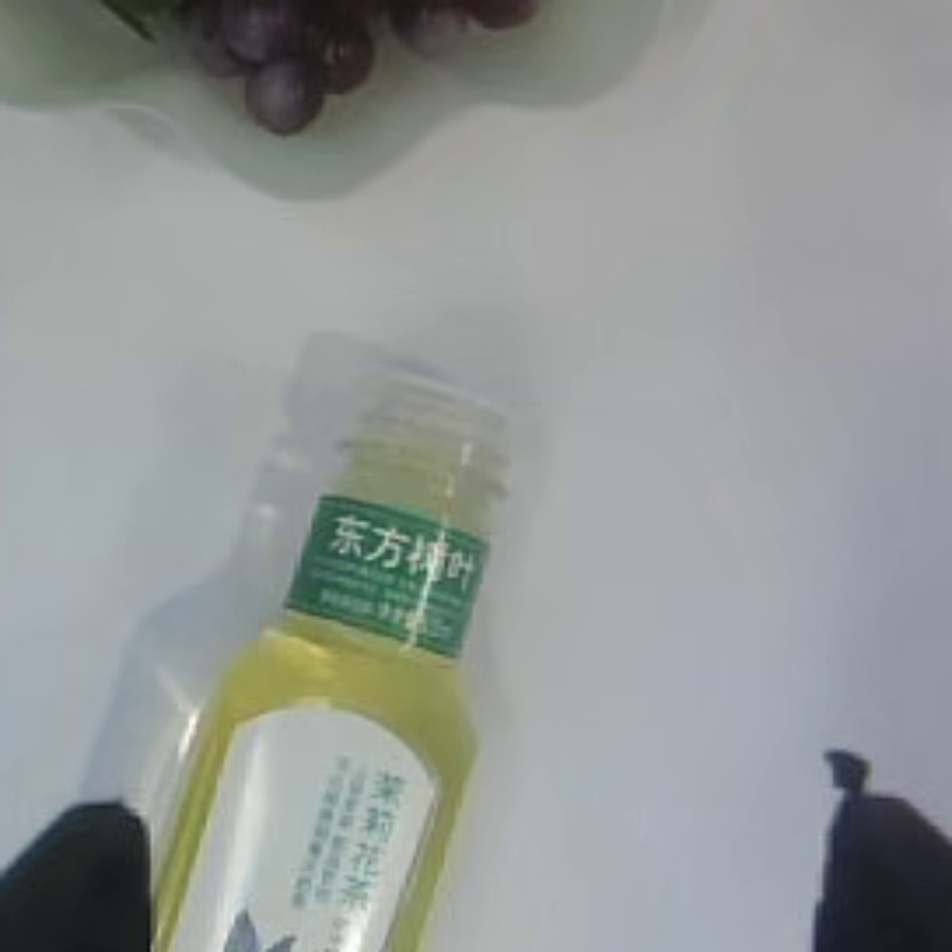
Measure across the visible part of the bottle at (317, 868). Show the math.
True size ≈ 5.5 cm
Opposite edges: (173, 825), (428, 901)
Apparent size = √((428 - 173)² + (901 - 825)²) = 266 px
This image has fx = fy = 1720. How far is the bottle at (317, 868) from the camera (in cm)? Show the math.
Depth = focal length × true size / apparent size = 1720 × 5.5 / 266 = 35.6 cm
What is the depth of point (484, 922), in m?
0.411
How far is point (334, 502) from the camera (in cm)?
37.7
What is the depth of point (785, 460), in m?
0.431
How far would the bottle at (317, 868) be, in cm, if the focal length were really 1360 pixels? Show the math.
Depth = focal length × true size / apparent size = 1360 × 5.5 / 266 = 28.1 cm
